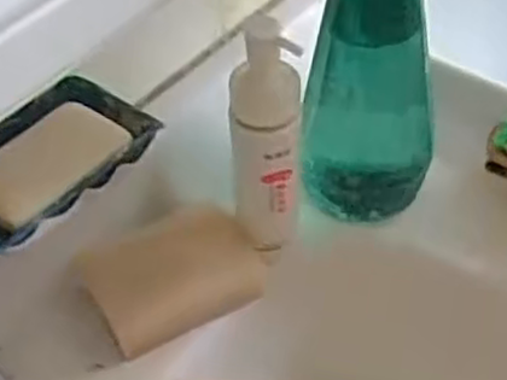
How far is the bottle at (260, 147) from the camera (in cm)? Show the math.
Endpoints: (265, 13), (265, 252)
Actual size ≈ 14.0 cm
Size in pixels = 252 - 13 = 239 px
Focal length ≈ 830 px
Distance = focal length * actual size / size in pixels = 830 * 14.0 / 239 = 48.6 cm
